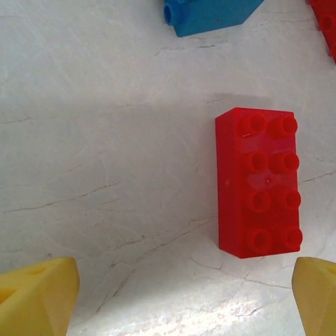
The length of the red two-by-four brick at [258, 184] is about 6.0 cm.
For the red two-by-four brick at [258, 184], the width is 3.5 cm.
distance from the table at [69, 139] to the red two-by-four brick at [258, 184] is roughly 8.1 cm
